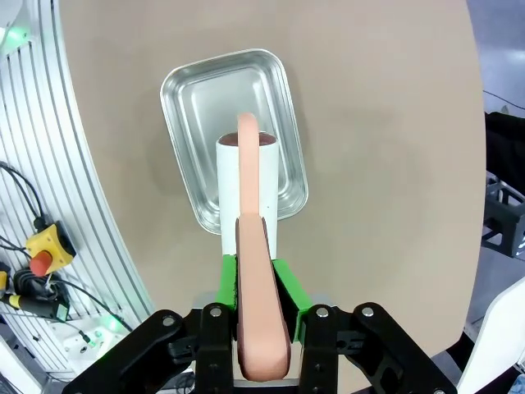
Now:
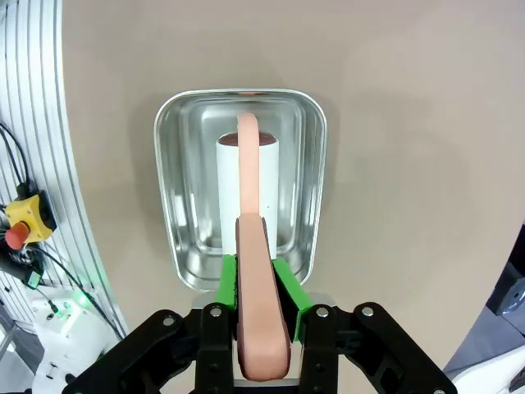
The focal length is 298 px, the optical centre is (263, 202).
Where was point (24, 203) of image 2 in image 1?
[42, 234]
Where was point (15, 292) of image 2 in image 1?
[45, 340]
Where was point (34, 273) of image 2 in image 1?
[60, 306]
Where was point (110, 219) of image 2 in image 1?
[130, 203]
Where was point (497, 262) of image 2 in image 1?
[476, 168]
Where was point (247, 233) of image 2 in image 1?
moved
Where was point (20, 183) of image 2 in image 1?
[36, 217]
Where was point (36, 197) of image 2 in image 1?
[53, 226]
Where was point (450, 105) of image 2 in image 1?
[377, 42]
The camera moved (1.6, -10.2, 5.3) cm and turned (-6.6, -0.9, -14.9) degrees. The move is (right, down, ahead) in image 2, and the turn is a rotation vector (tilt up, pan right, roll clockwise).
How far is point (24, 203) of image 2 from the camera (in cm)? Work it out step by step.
Match in image 1: (42, 234)
Lens distortion: too large to triangulate
Depth by eye ≈ 39.7 cm
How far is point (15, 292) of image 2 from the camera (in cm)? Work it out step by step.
Match in image 1: (45, 340)
Lens distortion: too large to triangulate
Depth by eye ≈ 55.7 cm
